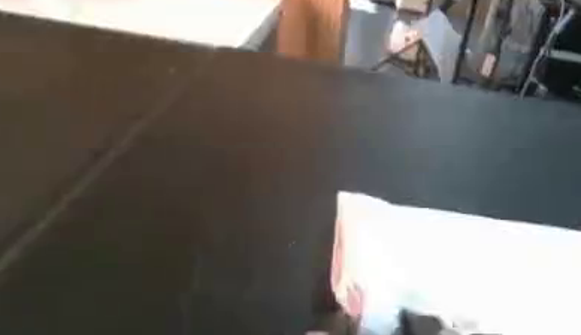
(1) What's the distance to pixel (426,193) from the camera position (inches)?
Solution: Close to 14.3 inches.
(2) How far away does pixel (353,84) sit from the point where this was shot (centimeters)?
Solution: Roughly 56.7 centimeters from the viewpoint.
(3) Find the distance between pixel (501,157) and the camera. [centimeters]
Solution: I'd estimate 43.5 centimeters.
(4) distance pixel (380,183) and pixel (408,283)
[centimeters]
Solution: About 12.9 centimeters, straight-line.
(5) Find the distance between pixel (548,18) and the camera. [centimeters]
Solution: About 207.0 centimeters.
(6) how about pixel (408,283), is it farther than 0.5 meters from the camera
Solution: No.
